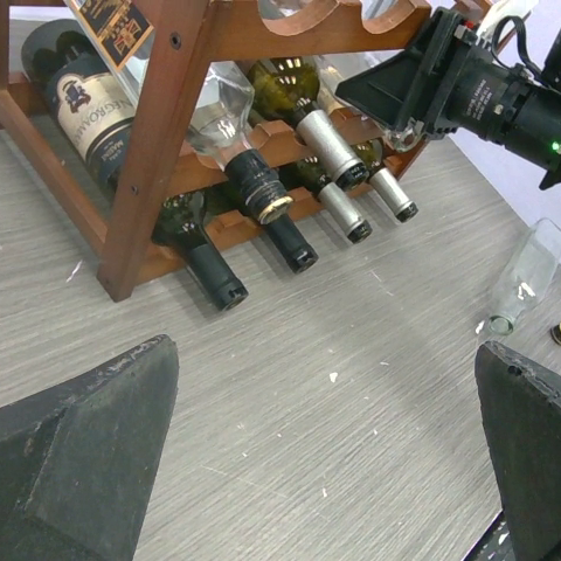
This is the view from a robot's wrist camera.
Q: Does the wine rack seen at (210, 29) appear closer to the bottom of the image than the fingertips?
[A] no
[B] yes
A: A
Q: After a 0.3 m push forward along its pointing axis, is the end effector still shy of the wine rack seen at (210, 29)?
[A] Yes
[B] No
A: B
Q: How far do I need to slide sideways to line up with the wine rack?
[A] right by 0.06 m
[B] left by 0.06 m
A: B
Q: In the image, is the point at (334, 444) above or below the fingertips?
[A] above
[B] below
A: B
